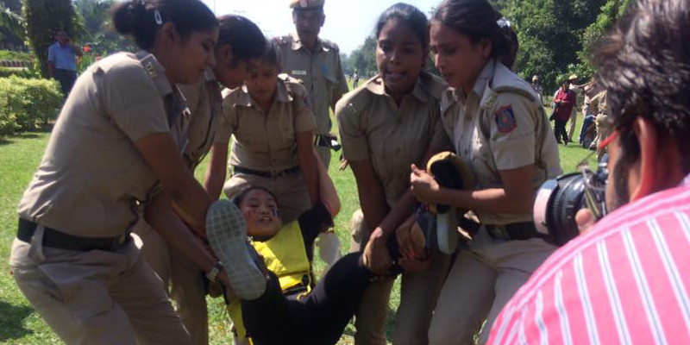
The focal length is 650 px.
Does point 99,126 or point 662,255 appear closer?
point 662,255

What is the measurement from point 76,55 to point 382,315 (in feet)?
48.6

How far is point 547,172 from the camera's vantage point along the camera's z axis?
8.82 ft

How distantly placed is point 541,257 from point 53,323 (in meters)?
1.87

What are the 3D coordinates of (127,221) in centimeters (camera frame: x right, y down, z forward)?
(-81, 18, 240)

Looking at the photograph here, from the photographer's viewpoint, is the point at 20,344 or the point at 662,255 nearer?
the point at 662,255

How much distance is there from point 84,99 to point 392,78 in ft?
4.52

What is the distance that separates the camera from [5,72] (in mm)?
24844

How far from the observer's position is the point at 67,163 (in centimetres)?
222

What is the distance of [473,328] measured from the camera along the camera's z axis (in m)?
2.68

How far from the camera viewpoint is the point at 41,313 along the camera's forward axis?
92.0 inches

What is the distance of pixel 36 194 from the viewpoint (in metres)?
2.25

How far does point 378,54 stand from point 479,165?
2.50ft

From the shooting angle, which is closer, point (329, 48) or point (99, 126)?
point (99, 126)

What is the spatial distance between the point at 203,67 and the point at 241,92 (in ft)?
4.24

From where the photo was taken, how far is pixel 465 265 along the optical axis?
9.25 ft

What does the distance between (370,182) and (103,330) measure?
1.40 meters

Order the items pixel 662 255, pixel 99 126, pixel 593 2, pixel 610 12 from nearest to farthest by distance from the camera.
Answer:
pixel 662 255, pixel 99 126, pixel 610 12, pixel 593 2

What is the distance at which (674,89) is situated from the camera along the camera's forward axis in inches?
36.1

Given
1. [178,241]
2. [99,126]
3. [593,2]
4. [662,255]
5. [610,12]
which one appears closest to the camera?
[662,255]

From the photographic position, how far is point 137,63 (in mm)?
2174

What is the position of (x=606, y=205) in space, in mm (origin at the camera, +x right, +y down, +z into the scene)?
(461, 58, 1138)

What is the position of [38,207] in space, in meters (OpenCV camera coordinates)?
(-1.06, 0.12, 2.23)
